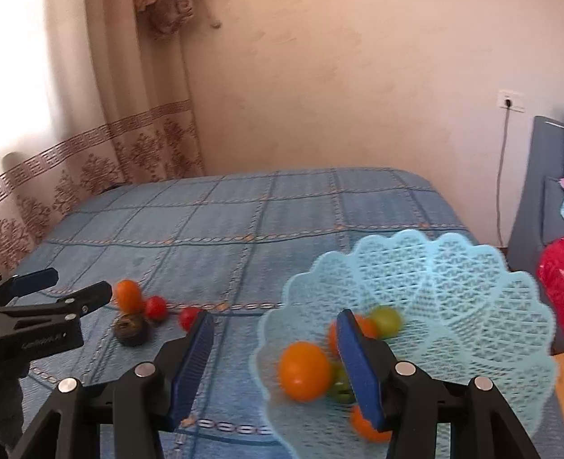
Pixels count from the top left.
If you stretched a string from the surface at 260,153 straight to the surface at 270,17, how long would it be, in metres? 0.597
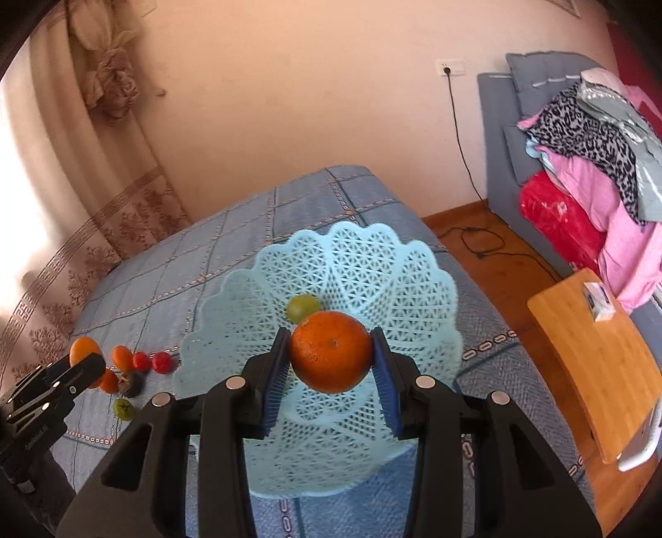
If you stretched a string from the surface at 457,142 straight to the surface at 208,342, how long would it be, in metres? 1.350
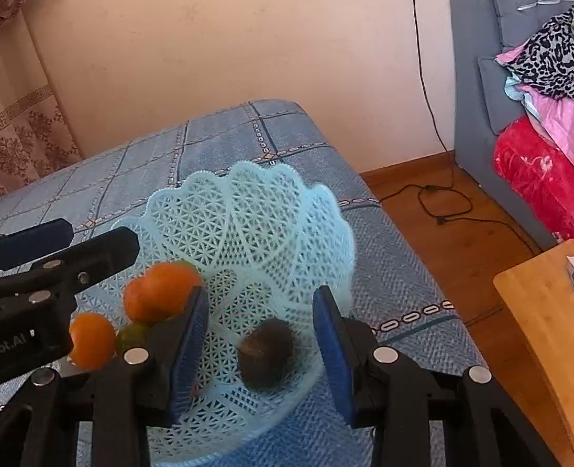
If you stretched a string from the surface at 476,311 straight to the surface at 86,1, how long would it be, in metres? 1.662
